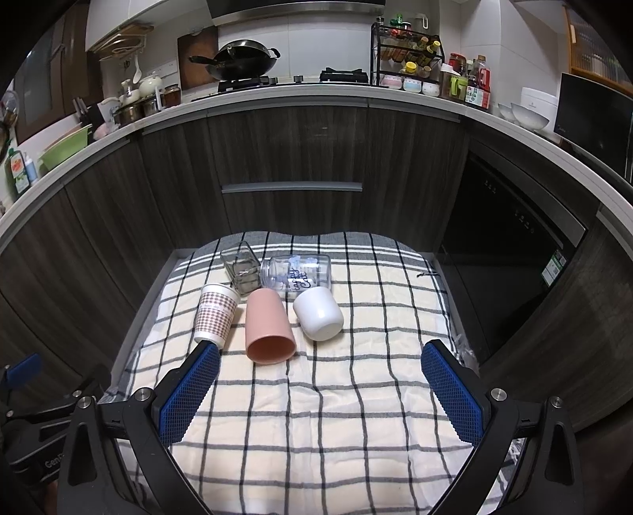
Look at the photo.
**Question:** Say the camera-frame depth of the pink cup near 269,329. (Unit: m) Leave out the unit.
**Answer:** 0.319

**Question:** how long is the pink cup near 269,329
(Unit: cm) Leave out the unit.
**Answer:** 12.0

